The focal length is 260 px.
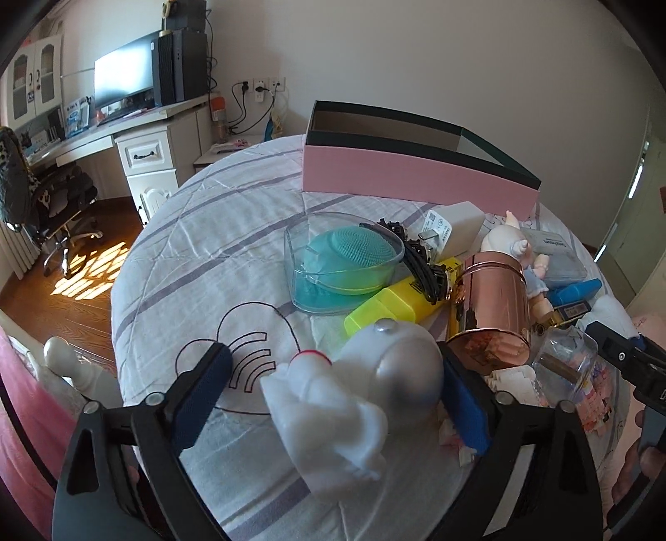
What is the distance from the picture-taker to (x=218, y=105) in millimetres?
1039

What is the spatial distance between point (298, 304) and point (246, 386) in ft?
0.172

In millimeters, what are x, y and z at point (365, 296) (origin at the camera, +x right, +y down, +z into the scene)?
(20, 12, 134)

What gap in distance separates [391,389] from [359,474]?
0.031 m

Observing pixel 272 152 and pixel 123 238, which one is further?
pixel 123 238

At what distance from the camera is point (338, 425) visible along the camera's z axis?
63 millimetres

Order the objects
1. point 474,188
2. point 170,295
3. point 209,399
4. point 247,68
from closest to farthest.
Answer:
point 209,399, point 170,295, point 474,188, point 247,68

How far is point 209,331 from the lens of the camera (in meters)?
0.120

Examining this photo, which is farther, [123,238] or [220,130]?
[123,238]

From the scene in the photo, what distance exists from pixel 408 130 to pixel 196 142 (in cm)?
103.3

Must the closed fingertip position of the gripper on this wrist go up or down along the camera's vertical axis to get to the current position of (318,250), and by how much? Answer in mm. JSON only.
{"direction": "up", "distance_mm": 47}

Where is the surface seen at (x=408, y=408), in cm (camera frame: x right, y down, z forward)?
(3.0, 4.9, 8.0)

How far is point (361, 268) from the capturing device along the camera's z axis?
131 mm

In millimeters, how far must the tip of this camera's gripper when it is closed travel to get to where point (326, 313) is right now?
14

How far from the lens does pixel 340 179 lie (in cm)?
22.9

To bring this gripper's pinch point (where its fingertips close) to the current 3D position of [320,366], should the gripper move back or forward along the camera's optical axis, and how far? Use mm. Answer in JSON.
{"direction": "back", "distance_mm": 55}

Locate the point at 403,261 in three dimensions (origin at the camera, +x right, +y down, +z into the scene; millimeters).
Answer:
(47, -7, 152)

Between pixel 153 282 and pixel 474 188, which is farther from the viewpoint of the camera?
pixel 474 188

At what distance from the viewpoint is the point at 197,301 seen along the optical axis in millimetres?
132

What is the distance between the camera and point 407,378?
0.080 m

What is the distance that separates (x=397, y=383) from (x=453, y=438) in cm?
4.4

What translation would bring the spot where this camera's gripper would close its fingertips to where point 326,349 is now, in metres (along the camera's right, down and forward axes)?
(0.000, 0.001, -0.011)

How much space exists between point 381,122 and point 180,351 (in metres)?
0.445

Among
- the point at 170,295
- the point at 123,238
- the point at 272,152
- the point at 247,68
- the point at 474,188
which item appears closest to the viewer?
the point at 170,295

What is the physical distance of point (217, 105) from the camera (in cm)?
103.0

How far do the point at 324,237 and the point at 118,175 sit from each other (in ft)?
7.037

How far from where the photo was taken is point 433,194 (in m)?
0.238
